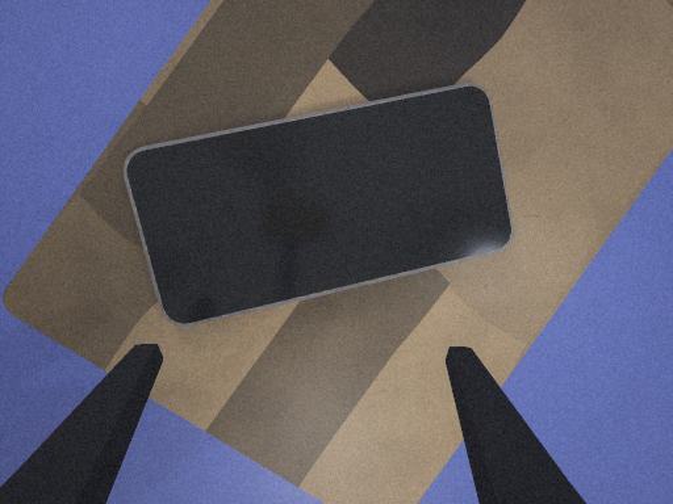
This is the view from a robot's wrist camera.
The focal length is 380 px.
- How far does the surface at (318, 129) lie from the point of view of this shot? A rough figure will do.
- 15 cm
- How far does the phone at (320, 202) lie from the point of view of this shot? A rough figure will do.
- 16 cm
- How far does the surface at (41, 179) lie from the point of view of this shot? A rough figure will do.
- 15 cm
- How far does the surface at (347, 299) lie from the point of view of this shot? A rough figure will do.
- 17 cm
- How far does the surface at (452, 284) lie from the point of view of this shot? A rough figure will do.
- 17 cm
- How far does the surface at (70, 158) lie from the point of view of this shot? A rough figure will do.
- 15 cm
